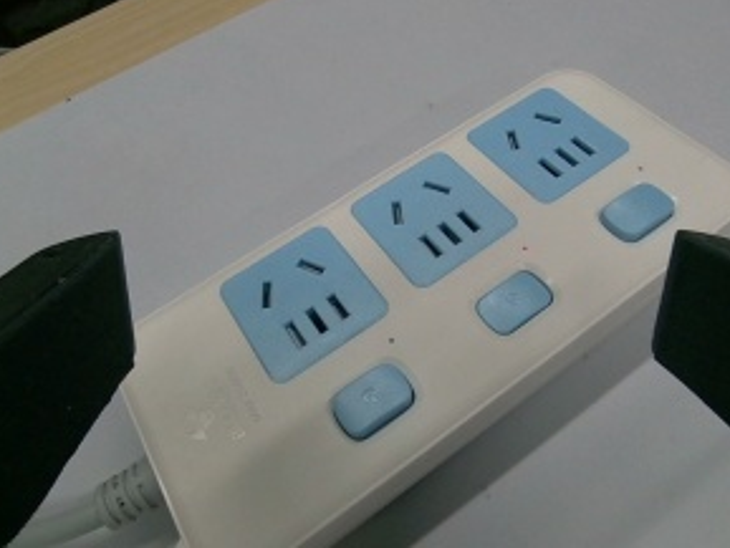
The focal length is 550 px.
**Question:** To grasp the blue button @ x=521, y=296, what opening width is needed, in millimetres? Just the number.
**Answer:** 11

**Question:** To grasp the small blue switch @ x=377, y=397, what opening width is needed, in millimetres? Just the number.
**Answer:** 11

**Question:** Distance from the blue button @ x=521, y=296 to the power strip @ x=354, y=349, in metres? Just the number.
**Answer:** 0.042

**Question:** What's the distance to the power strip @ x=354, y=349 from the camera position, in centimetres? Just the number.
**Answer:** 13.1

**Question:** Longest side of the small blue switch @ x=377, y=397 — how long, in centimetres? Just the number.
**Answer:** 1.8

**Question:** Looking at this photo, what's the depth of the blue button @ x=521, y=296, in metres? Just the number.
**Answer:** 0.133

